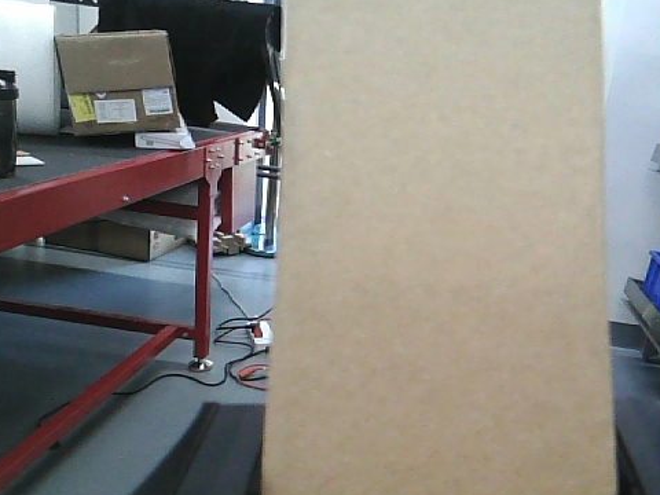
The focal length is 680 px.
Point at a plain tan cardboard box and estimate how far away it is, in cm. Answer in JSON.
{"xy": [437, 268], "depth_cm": 8.7}
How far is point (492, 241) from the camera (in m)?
0.09
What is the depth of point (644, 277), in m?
2.78
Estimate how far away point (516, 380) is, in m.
0.09
